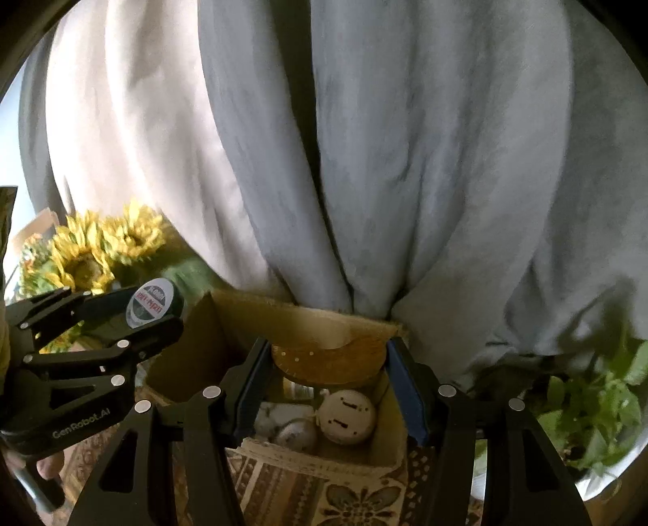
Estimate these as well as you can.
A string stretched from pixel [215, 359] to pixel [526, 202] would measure 36.8 centimetres.
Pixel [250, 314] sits 28.2 centimetres from the camera.
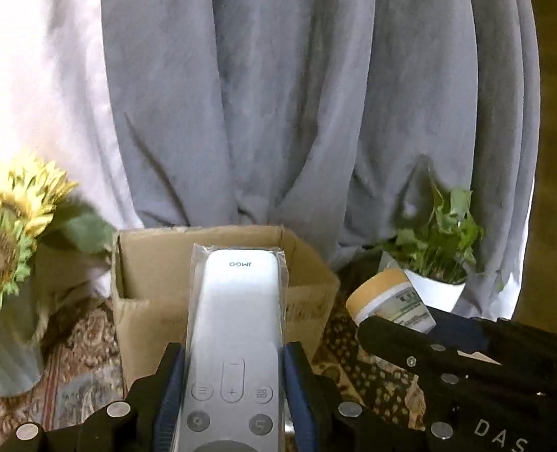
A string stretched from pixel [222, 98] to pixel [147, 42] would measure 11.4 centimetres.
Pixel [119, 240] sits 34.6 centimetres from the camera.
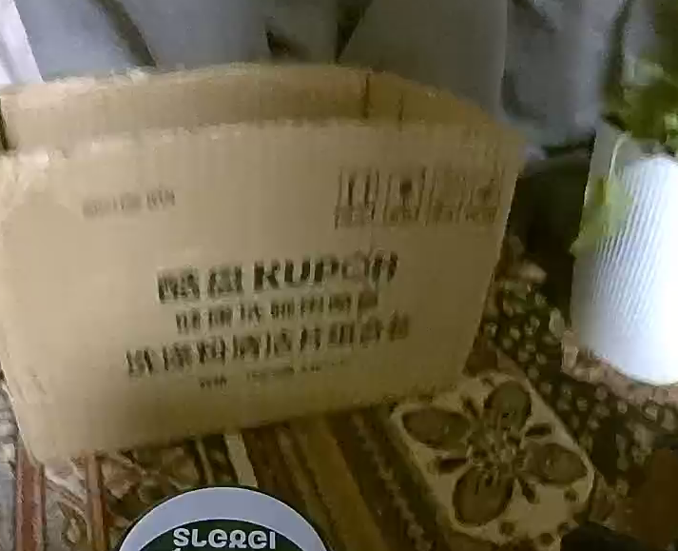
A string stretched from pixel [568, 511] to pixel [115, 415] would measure 22.2 centimetres.
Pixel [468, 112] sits 28.9 centimetres from the camera.
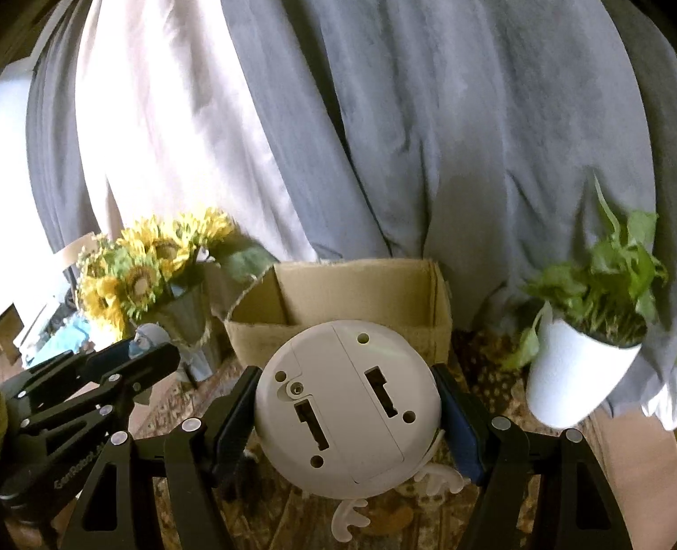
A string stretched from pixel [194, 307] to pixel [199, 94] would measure 32.3 centimetres.
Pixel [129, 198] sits 40.8 centimetres from the camera.
